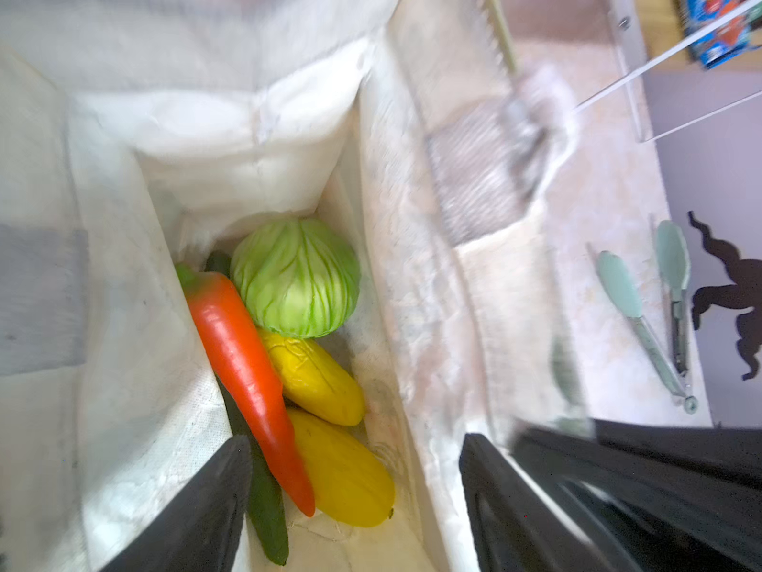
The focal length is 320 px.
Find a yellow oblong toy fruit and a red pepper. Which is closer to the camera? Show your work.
Yellow oblong toy fruit: at (349, 477), depth ≈ 25.6 cm
Red pepper: at (237, 355), depth ≈ 21.1 cm
Comparison: 21.1 < 25.6
Answer: red pepper
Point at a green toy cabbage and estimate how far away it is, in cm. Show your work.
Pixel: (295, 264)
Endpoints: (270, 222), (327, 333)
Apparent size = sqrt((327 - 270)^2 + (333 - 222)^2) = 125 px
True size ≈ 8.6 cm
Distance = focal length * true size / apparent size = 320 * 8.6 / 125 = 22.0 cm
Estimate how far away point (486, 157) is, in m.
0.10
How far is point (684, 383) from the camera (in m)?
0.45
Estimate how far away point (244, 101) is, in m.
0.11
